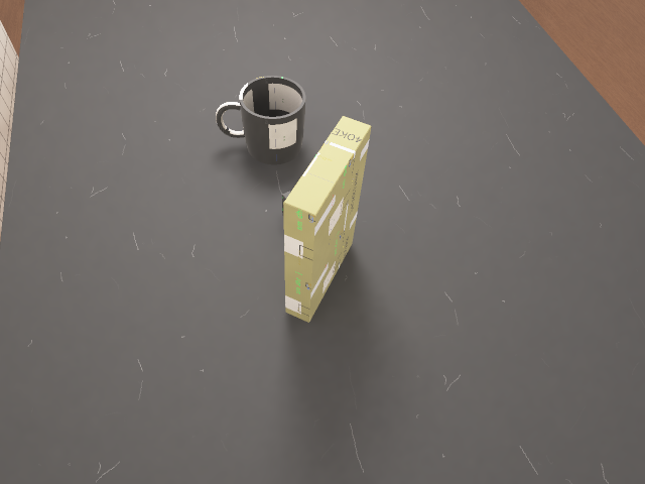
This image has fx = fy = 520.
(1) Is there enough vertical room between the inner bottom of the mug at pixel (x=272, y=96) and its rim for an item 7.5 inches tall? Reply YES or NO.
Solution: NO.
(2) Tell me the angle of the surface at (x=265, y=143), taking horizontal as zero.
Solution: 87 degrees.
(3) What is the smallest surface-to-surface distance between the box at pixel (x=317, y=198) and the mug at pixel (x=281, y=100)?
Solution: 5.5 inches.
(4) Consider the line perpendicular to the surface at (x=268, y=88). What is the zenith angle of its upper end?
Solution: 89 degrees.
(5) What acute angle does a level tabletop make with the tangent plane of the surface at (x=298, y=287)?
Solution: 90 degrees.
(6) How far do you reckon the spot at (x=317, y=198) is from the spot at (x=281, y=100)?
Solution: 14.0 inches.
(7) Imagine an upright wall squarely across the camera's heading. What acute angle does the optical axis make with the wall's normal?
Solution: 55 degrees.
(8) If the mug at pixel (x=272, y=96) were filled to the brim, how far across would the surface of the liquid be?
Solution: 3.3 inches.
